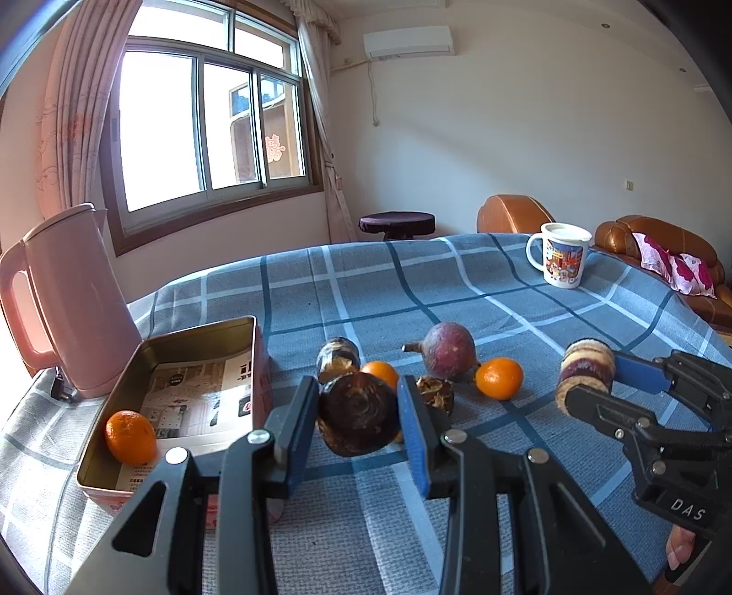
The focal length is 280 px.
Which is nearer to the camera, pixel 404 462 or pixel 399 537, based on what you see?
pixel 399 537

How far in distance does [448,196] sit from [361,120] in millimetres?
1082

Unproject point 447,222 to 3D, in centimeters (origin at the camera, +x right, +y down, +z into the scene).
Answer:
(82.4, -84.0, 240.0)

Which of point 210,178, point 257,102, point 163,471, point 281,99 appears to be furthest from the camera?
point 281,99

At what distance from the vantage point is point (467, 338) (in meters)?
0.221

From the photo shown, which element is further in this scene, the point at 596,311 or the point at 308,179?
the point at 308,179

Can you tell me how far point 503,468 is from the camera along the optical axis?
0.065 m

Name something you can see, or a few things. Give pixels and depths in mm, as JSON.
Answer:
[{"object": "dark round fruit", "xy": [358, 419], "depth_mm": 114}, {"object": "tin box", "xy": [183, 348], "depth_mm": 273}]

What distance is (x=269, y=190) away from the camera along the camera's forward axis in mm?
1722

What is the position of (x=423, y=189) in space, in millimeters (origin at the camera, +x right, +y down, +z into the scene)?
(596, -1129, 2328)

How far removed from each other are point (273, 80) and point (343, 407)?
2.382 metres

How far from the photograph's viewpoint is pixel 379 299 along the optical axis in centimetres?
40.7

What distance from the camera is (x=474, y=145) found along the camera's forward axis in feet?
6.477

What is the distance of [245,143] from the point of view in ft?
4.866

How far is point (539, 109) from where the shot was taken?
158.0cm

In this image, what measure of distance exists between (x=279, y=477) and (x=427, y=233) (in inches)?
87.46

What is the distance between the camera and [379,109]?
2.063 metres

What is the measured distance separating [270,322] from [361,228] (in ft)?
6.082
